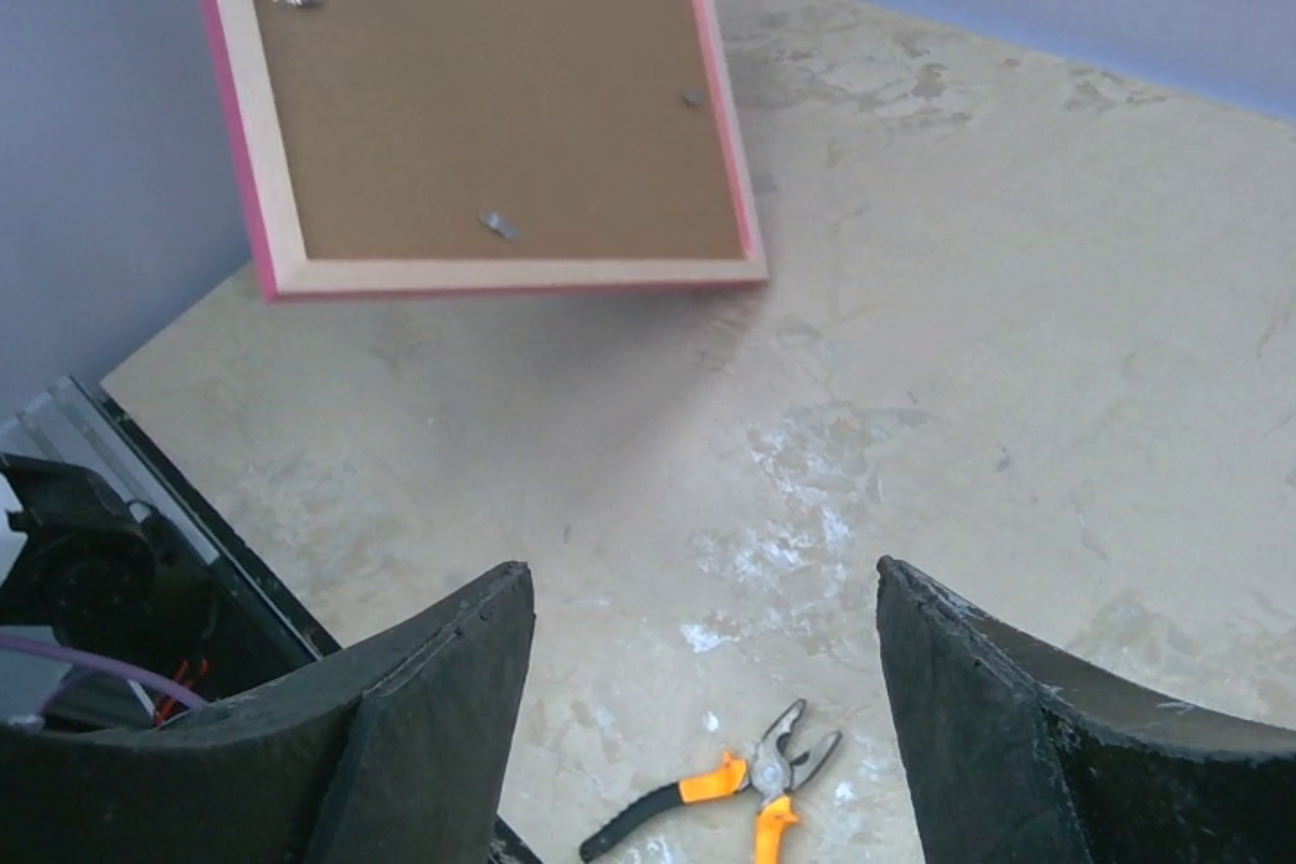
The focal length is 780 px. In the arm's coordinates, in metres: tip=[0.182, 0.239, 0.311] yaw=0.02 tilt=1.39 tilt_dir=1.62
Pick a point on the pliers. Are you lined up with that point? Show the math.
Pliers: at (773, 773)
Where the gripper would land if it went straight down: (814, 807)
Error right in the picture ≈ -0.019 m
Error up in the picture ≈ 0.015 m
Picture right, in the arm's axes = (cos(yaw), sin(yaw)) = (cos(0.02), sin(0.02)) = (1.000, 0.020)
Picture up, in the arm's axes = (-sin(yaw), cos(yaw)) = (-0.020, 1.000)
Move = error right × picture right + error up × picture up = -0.019 × (1.000, 0.020) + 0.015 × (-0.020, 1.000) = (-0.019, 0.015) m
New position = tip + move = (0.182, 0.239) + (-0.019, 0.015) = (0.163, 0.254) m
Distance to move = √((-0.019)² + 0.015²) = 0.024 m
Lined up (within 0.02 m)? 0.024 ≥ 0.02, so no
